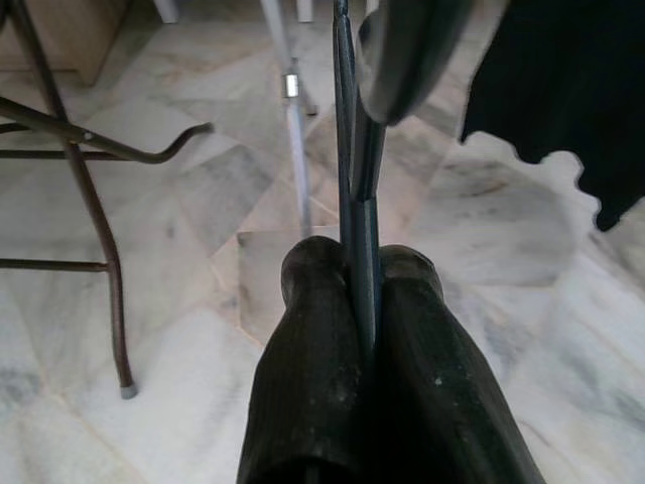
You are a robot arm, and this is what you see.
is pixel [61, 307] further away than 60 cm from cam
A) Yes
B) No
A

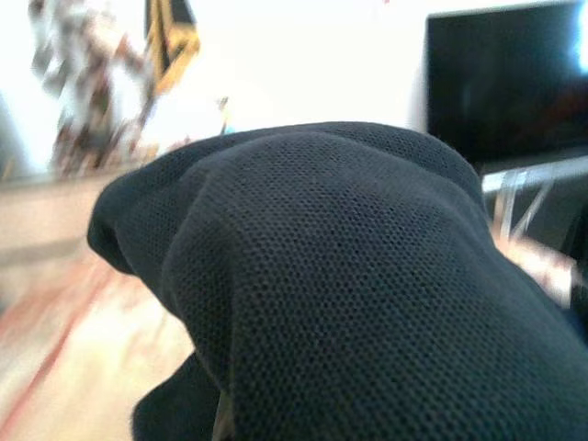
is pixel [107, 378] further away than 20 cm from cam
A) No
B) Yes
B

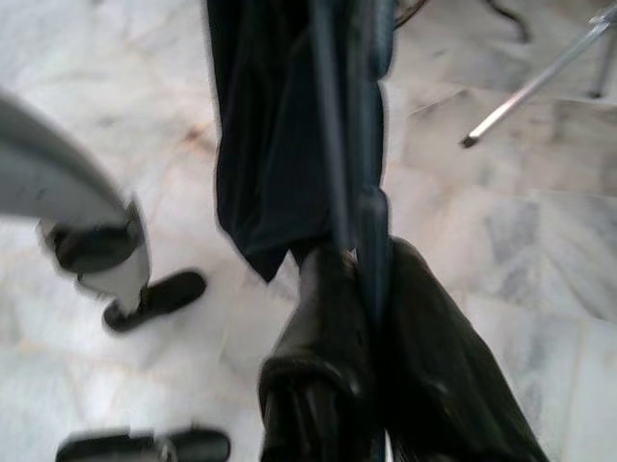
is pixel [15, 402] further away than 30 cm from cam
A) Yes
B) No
A

